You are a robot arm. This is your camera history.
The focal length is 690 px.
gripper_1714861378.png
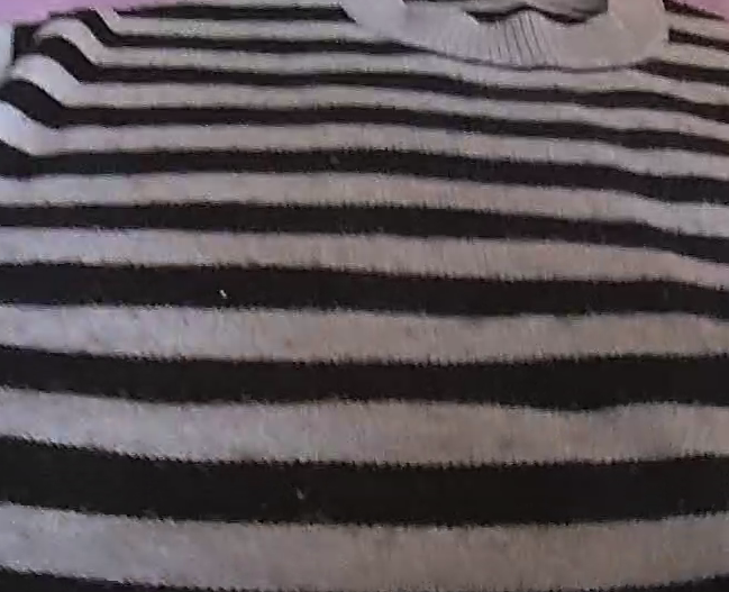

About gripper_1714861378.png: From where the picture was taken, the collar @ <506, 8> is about 29.3 centimetres away.
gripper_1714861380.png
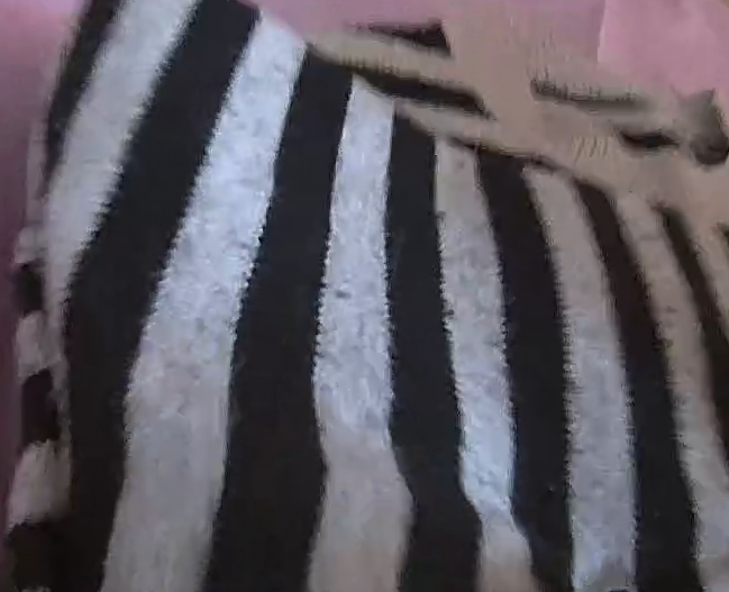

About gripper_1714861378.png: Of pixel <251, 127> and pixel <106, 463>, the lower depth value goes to pixel <106, 463>.
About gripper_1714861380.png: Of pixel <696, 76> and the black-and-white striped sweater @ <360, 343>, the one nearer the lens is the black-and-white striped sweater @ <360, 343>.
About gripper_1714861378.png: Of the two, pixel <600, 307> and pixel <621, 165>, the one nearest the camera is pixel <600, 307>.
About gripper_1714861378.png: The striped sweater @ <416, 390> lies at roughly 15.3 centimetres from the camera.
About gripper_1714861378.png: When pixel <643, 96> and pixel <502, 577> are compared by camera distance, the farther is pixel <643, 96>.
